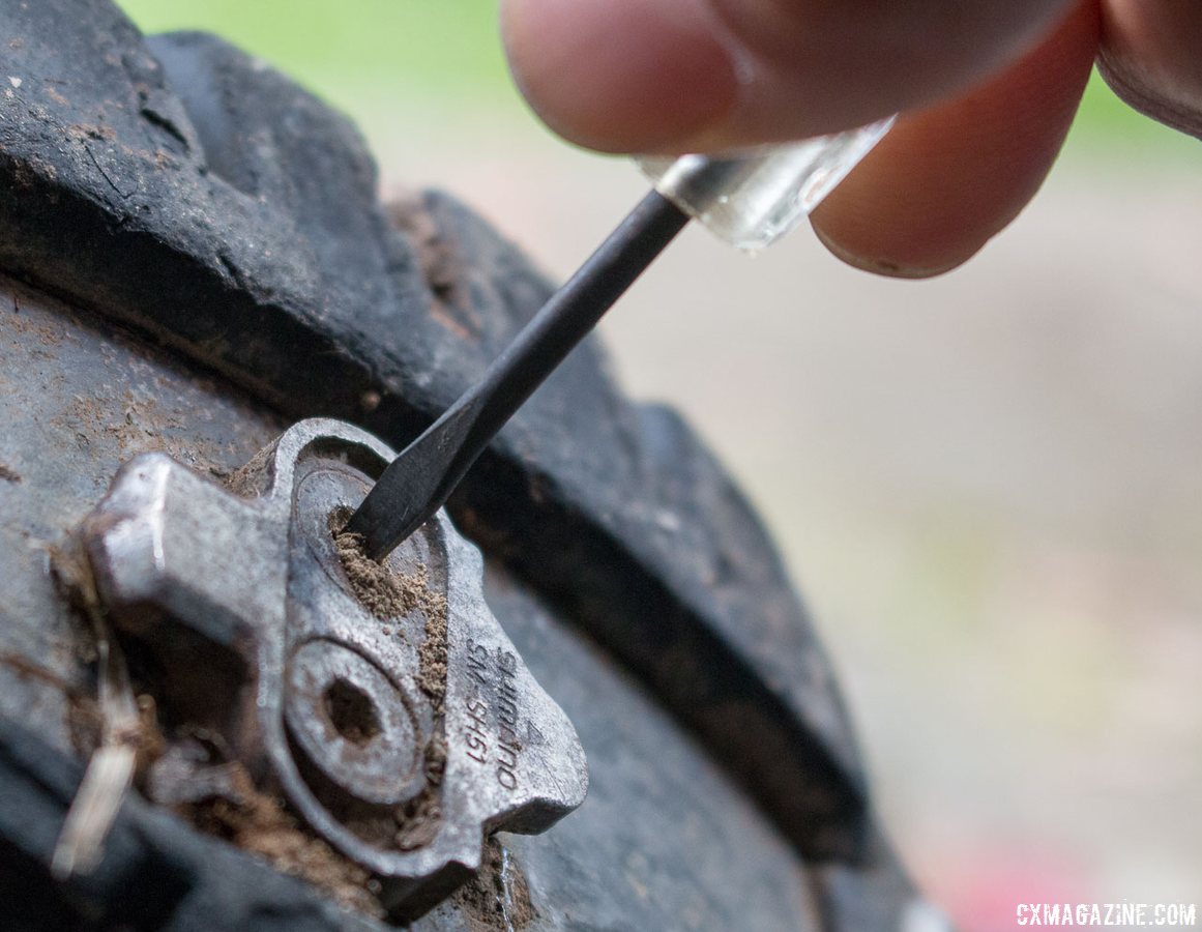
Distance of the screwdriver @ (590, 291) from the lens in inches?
4.5in.
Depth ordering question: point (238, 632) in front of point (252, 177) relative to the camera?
Yes.
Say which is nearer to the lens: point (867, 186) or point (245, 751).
Point (245, 751).
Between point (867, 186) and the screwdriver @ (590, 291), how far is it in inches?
1.9in.
